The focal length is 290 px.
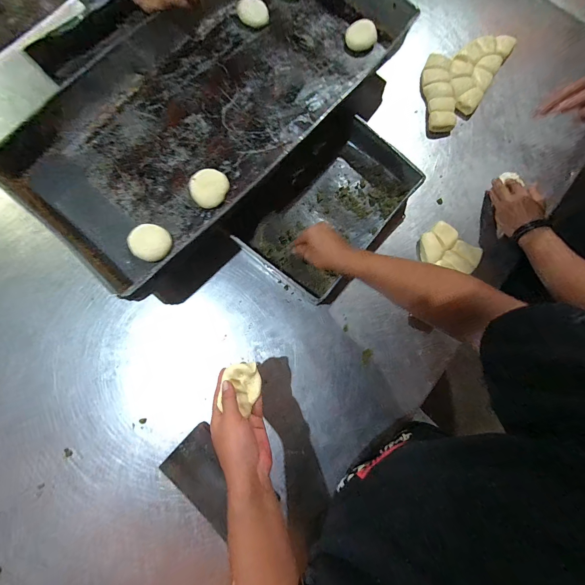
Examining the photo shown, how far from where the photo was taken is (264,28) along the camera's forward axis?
0.636m

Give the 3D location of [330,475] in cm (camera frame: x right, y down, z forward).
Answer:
(7.0, 33.9, 54.4)

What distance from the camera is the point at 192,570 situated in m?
0.513

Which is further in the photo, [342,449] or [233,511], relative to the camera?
[342,449]

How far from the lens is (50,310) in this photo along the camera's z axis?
58.6 centimetres

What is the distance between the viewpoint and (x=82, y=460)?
21.14 inches

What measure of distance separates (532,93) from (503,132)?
0.429ft

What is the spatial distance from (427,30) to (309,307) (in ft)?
2.554

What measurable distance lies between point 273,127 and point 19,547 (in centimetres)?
89.4

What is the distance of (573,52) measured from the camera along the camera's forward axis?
763mm

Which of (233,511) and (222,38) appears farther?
(222,38)

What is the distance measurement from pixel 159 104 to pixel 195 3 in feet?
0.774

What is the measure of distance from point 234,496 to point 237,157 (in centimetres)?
55.3

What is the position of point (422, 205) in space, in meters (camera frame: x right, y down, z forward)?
(0.289, -0.193, 0.652)

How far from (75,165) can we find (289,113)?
42.6 cm

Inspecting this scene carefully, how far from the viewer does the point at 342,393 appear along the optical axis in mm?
572

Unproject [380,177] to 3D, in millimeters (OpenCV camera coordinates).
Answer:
(194, -253, 645)

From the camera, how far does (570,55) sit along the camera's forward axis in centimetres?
76.5

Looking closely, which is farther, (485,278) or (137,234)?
(485,278)

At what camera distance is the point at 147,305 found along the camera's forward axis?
0.592 meters

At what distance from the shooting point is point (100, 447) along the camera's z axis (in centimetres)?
53.9
